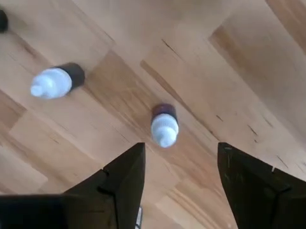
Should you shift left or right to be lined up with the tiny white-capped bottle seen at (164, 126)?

Left.

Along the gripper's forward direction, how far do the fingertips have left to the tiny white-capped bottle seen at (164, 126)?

Around 20 mm.

